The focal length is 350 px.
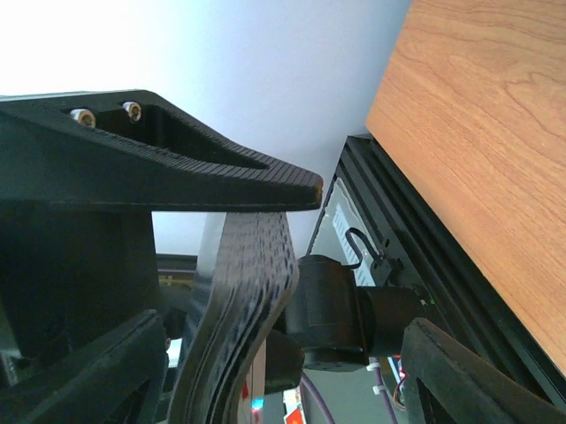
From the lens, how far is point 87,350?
0.066 metres

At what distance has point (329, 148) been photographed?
54.9cm

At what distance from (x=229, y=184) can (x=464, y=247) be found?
0.851ft

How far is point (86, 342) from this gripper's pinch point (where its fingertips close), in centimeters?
6.7

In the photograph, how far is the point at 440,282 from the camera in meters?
0.309

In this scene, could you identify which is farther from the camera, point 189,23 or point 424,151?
point 189,23

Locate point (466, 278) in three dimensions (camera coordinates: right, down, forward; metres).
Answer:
(0.155, 0.057, 0.291)

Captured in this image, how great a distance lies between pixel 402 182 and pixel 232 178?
352mm

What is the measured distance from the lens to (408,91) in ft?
1.253

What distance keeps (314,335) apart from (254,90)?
345 millimetres

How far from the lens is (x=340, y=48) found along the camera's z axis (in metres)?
0.457

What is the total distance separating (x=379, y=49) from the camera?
0.464 meters

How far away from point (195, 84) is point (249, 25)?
0.337 ft

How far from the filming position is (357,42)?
45.6 cm

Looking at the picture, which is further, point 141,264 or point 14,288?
point 141,264

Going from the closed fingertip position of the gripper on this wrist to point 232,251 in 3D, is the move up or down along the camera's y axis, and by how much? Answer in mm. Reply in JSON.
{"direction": "up", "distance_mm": 26}

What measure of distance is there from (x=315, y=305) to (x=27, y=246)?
0.688 ft

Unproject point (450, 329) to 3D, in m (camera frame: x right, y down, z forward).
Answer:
(0.138, 0.098, 0.285)

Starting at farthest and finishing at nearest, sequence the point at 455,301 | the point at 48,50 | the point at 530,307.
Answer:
1. the point at 48,50
2. the point at 455,301
3. the point at 530,307

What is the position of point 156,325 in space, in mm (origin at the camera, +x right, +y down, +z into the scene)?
(-32, 29, 86)

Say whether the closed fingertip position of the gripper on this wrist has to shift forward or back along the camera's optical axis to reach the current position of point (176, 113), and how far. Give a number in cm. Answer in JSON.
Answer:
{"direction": "forward", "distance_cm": 1.7}

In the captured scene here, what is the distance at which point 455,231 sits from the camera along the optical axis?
0.294 metres

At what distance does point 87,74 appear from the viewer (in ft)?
1.417

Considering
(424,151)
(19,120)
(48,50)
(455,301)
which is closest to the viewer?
(19,120)

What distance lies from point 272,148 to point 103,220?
433 millimetres

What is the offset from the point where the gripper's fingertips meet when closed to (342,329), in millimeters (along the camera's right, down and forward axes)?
(44, 56, 165)

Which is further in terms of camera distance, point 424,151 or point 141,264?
point 424,151
